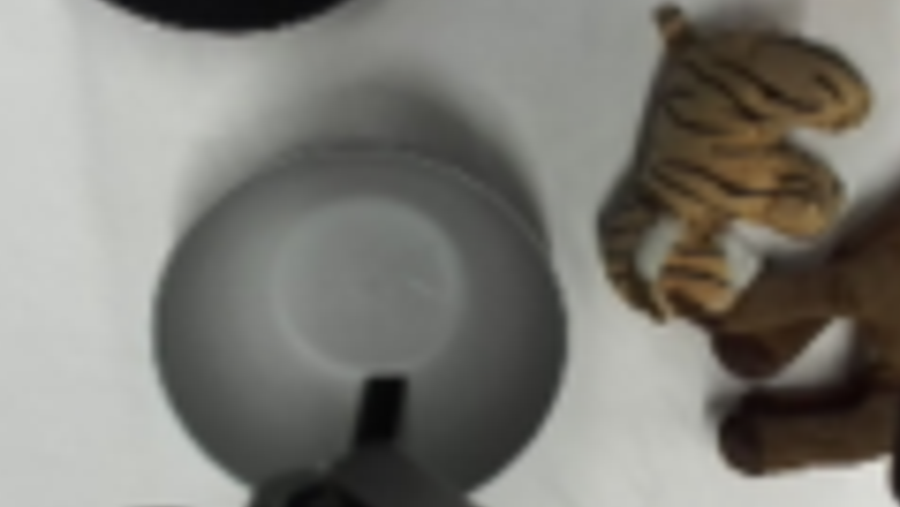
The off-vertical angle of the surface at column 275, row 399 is 47°.
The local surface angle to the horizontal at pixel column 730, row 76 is 54°.
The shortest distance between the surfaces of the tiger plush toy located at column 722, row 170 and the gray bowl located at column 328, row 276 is 0.9 inches.
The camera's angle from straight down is 19°.
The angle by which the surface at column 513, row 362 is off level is 49°.
